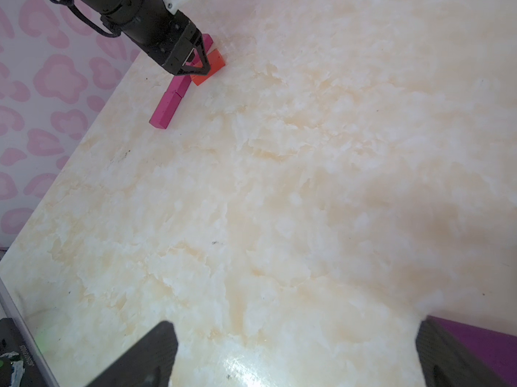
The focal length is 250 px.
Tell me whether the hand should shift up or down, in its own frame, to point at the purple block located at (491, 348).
Move down.
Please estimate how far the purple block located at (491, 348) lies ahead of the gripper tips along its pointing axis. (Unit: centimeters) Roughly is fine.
Something like 4 cm.
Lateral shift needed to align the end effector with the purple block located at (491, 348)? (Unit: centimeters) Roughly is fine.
Should be 13 cm right.
